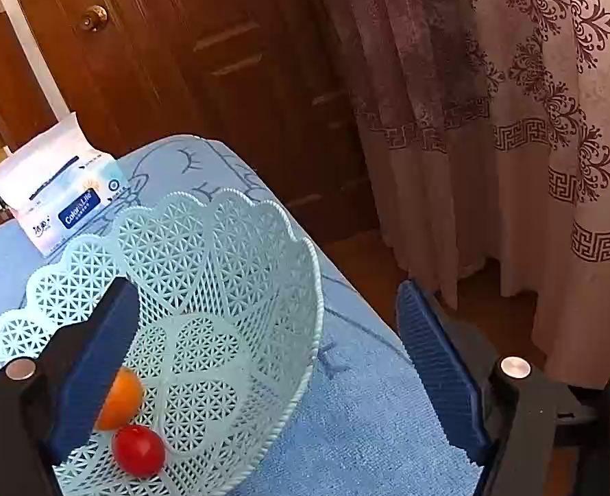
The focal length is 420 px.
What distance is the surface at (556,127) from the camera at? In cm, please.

49.3 centimetres.

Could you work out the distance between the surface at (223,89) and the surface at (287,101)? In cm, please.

18.2 centimetres.

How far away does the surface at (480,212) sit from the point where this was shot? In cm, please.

88.8 centimetres.

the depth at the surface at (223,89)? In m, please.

1.065 metres.

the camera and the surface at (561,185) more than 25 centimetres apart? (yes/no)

Yes.

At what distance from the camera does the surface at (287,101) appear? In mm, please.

1113 millimetres.

